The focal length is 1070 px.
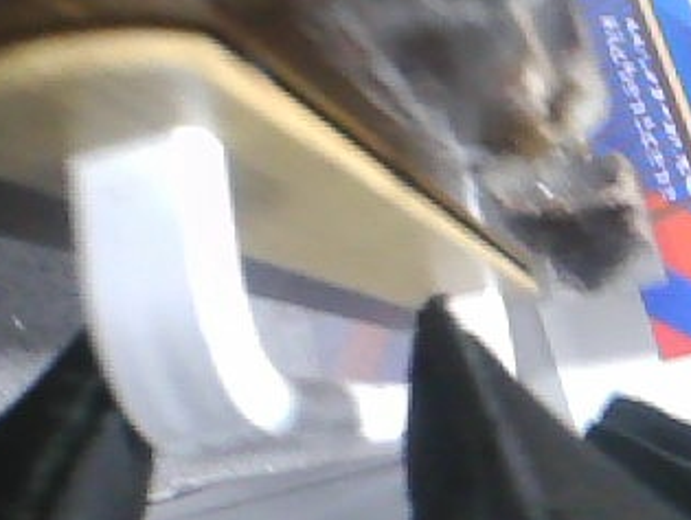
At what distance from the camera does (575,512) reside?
87mm

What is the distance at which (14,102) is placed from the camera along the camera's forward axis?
88mm

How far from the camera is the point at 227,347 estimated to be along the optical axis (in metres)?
0.10

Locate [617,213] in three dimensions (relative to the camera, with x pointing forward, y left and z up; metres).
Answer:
(0.202, -0.050, 0.009)

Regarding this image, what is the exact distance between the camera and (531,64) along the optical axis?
0.11 metres

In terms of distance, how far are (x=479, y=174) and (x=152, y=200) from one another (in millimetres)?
62

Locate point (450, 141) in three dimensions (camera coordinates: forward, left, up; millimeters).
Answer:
(131, -13, 14)

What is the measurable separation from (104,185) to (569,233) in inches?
4.73

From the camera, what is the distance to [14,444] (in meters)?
0.09

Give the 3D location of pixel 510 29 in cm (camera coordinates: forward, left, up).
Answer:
(10.1, -1.6, 2.2)

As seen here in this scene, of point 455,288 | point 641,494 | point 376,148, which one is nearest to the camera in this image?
point 641,494

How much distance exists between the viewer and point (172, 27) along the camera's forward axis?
3.38 inches

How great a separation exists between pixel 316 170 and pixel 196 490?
31.9 centimetres

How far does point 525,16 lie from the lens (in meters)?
0.10

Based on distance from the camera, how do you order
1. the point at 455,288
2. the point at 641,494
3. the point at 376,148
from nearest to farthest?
the point at 641,494 → the point at 376,148 → the point at 455,288

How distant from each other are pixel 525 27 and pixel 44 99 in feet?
0.15

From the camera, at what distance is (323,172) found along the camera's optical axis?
0.12m

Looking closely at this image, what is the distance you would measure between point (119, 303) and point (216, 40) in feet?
0.09

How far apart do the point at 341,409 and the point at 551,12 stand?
0.180 feet

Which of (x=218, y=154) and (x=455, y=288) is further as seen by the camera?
(x=455, y=288)

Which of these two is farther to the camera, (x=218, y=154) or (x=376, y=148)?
(x=376, y=148)

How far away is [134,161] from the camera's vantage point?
0.331ft
